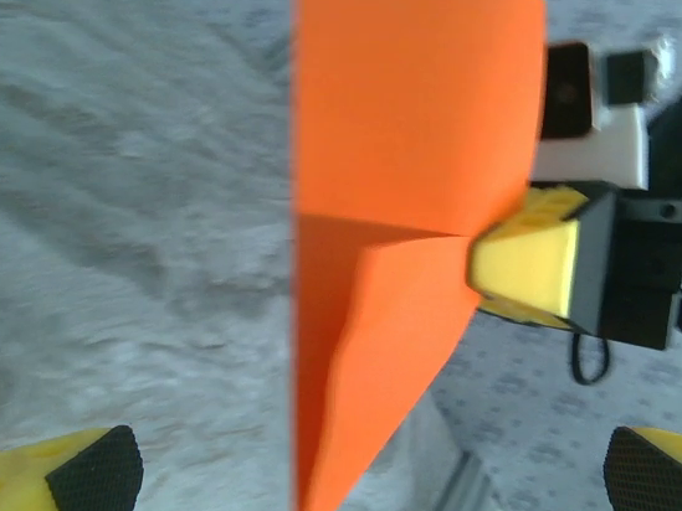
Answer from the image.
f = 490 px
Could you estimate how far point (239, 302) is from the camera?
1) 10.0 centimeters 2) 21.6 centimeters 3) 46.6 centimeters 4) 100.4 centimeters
3)

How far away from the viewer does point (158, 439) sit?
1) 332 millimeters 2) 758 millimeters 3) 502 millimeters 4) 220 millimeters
1)

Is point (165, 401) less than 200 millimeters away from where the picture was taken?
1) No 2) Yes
1)

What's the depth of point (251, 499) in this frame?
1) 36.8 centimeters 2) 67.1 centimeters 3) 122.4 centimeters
1)

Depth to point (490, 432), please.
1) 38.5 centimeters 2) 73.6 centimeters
2)

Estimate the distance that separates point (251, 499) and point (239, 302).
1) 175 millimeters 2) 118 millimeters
1)

